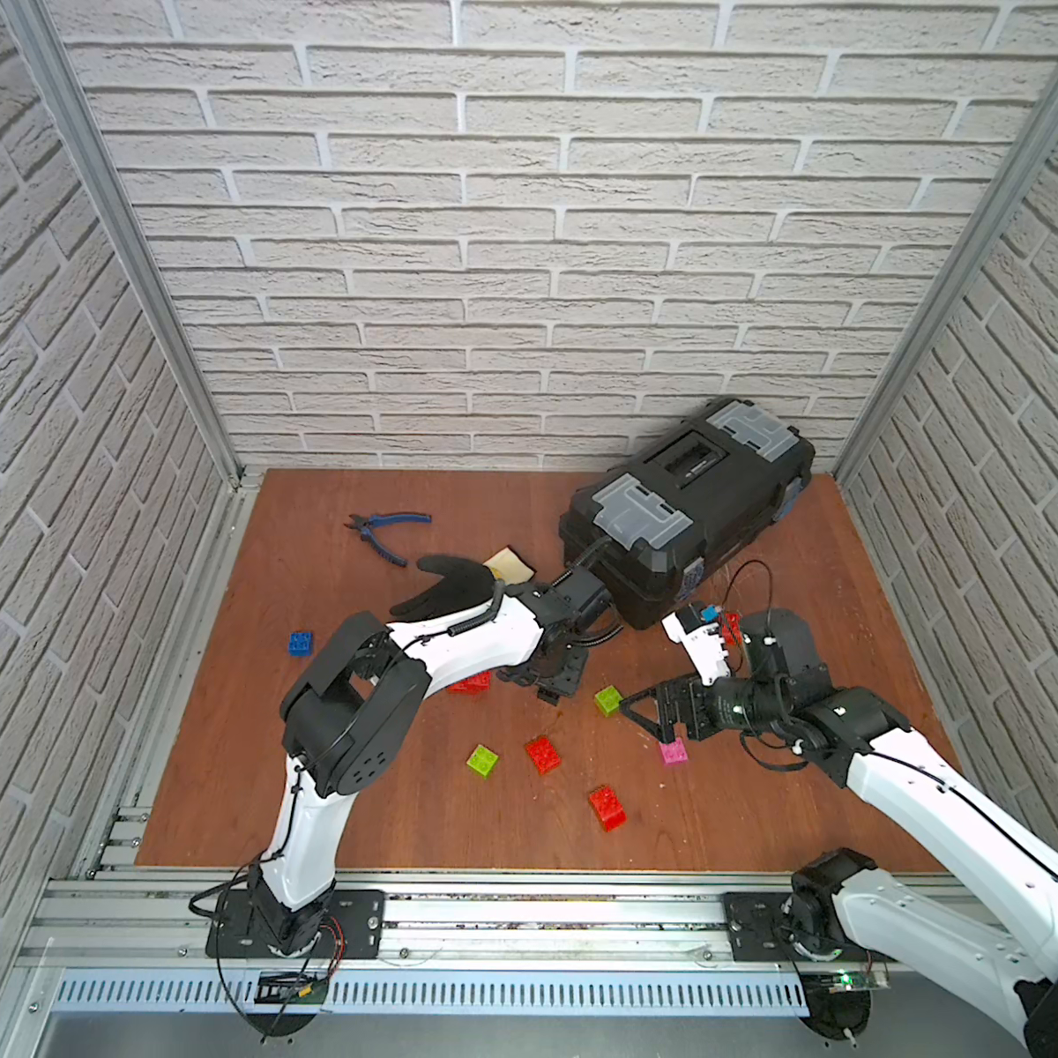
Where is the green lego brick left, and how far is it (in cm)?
(481, 760), 86.8 cm
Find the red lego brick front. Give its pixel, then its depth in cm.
(608, 808), 83.2 cm
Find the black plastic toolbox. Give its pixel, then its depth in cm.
(719, 472), 99.8 cm
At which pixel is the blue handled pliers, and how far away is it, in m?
(366, 526), 1.125 m
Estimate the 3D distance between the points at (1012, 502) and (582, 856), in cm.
73.5
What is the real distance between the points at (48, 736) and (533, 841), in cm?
61.1
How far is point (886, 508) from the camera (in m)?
1.13
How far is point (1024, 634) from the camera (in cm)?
82.8
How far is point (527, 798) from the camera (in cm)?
85.4
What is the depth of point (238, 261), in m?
0.95
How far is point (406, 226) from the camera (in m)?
0.91
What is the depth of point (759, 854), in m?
0.82
